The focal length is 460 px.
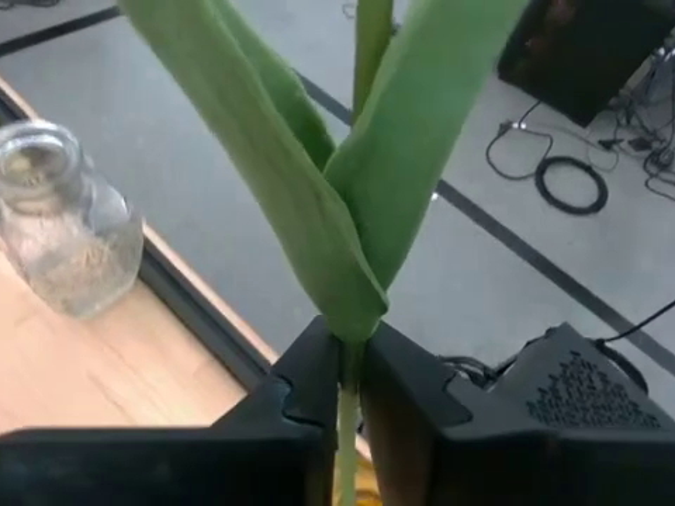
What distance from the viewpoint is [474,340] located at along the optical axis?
1340mm

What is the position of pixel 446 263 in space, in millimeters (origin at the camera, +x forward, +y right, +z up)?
(1467, 342, -34)

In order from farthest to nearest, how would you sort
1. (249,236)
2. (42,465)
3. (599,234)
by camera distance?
(599,234), (249,236), (42,465)

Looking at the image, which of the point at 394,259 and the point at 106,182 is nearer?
the point at 394,259

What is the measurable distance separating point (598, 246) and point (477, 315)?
0.602 meters

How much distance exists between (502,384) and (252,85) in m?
0.664

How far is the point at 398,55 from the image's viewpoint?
0.267 ft

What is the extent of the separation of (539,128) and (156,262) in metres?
1.978

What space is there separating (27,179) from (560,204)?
1.809 metres

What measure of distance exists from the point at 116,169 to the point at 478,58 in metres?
1.514

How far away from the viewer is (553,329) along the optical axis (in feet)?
2.345

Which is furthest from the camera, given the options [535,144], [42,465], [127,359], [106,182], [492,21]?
[535,144]

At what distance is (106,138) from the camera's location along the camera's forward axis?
1446mm

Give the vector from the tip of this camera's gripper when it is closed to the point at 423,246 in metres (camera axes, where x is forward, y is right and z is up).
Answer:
(1.376, 0.272, 0.039)

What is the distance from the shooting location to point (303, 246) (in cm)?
8.7

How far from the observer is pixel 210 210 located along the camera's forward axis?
139.0 cm

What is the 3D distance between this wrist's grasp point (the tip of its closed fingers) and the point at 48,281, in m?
0.191

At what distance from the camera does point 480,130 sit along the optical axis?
6.110ft

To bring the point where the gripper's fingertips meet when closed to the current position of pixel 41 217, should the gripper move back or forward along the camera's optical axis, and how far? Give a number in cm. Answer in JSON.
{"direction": "forward", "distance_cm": 10.2}

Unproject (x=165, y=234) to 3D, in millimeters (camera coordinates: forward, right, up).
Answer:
(1311, -511, 56)

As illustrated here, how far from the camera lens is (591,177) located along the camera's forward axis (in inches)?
72.73

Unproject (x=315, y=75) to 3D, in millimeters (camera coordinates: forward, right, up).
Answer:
(1854, -92, 726)

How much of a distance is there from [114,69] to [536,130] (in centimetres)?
168.8

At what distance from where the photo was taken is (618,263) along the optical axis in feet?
5.347

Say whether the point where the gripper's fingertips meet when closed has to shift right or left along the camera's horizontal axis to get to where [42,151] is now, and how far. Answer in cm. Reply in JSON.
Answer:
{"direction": "left", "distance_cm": 14.5}

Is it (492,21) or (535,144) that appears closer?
(492,21)

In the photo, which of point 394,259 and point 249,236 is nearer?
point 394,259
